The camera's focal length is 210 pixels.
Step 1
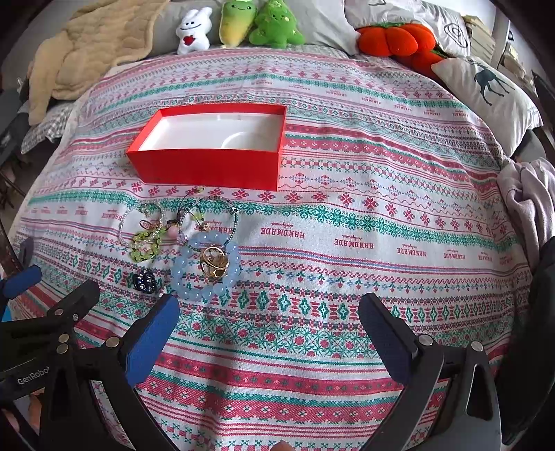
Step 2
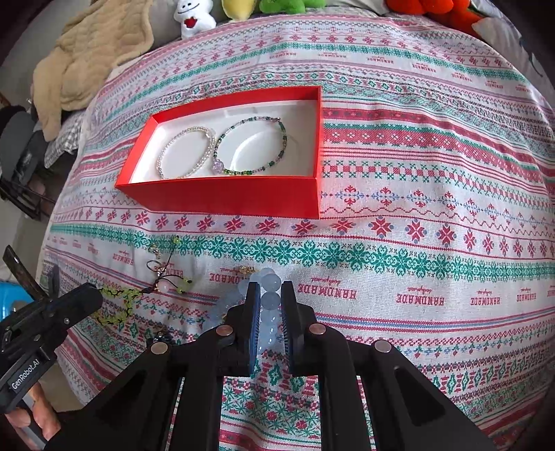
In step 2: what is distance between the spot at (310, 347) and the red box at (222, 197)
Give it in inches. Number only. 4.7
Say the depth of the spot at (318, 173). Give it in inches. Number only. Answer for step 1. 9.9
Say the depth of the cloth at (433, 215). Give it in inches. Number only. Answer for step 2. 5.3
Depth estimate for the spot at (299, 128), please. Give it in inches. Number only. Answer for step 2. 5.9
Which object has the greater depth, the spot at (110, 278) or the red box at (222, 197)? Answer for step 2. spot at (110, 278)
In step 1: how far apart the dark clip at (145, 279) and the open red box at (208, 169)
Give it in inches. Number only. 5.2
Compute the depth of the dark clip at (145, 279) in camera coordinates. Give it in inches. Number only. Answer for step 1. 7.0
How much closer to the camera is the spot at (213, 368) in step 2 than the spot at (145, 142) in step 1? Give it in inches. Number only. 6.4
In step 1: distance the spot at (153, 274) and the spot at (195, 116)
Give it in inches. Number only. 8.2
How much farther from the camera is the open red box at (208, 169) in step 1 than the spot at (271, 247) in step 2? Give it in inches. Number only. 2.3
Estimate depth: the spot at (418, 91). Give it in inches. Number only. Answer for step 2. 7.0
